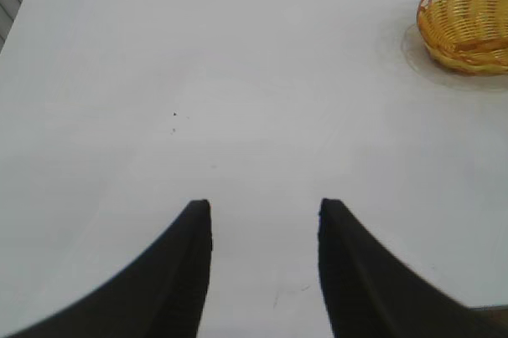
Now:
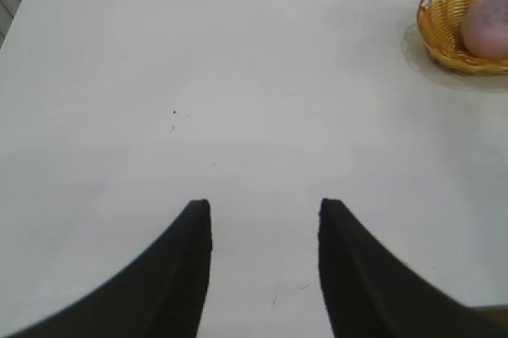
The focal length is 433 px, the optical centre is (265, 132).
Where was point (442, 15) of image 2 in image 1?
[442, 15]
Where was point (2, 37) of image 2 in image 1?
[2, 40]
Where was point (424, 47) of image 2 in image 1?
[424, 47]
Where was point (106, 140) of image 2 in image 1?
[105, 142]
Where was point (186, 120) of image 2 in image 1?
[186, 121]
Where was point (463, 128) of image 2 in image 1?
[464, 128]
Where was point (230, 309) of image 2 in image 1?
[230, 310]
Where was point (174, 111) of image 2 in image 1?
[174, 113]
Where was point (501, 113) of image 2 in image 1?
[502, 113]
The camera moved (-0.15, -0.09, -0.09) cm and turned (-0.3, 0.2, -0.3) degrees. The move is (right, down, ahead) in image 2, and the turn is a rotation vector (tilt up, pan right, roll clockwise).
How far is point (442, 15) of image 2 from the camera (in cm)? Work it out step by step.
Same point in image 1: (442, 15)
Lens distortion: small
With the camera's turn undone = (442, 15) rotated by (0.3, -0.2, 0.3) degrees = (441, 14)
Shift in x = 441 - 442 = -1 px, too small to triangulate
Depth by eye ~ 45.7 cm
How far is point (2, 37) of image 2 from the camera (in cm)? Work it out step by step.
Same point in image 1: (2, 40)
Lens distortion: small
With the camera's turn undone = (2, 40) rotated by (0.3, -0.2, 0.3) degrees = (0, 36)
Shift in x = 0 - 2 = -2 px, too small to triangulate
Depth by eye ~ 55.6 cm
